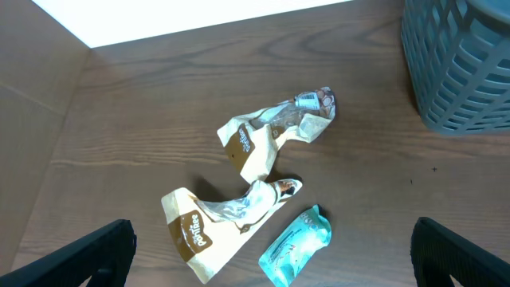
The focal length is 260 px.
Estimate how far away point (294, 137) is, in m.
0.455
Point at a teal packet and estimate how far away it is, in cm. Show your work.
Position in the image: (305, 236)
Opposite edges: (283, 232), (309, 258)
Span in pixels = √((309 − 283)² + (258 − 232)²) = 37 px
True span ≈ 5.2 cm
Depth = focal length × true span / span in pixels = 260 × 5.2 / 37 = 36.5 cm
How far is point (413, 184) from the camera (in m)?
0.385
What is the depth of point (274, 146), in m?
0.441
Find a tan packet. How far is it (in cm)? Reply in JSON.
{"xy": [256, 132], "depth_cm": 42.3}
